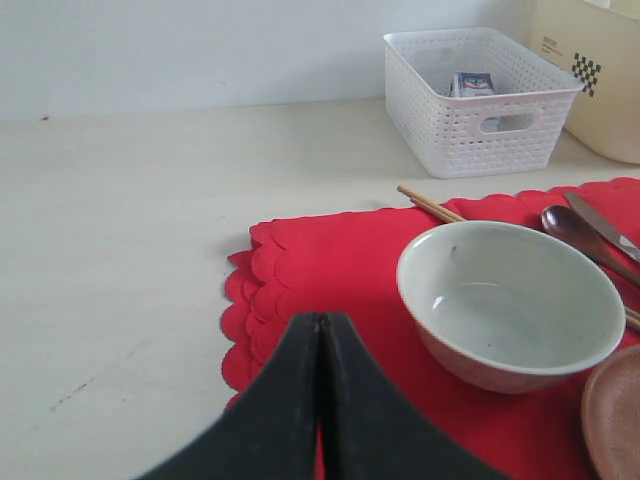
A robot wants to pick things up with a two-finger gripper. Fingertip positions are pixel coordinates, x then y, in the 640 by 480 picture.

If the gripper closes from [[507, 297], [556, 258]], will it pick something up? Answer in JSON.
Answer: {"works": true}

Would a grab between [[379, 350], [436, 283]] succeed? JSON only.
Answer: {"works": false, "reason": "slips"}

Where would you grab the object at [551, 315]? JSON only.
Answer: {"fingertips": [[360, 310], [455, 314]]}

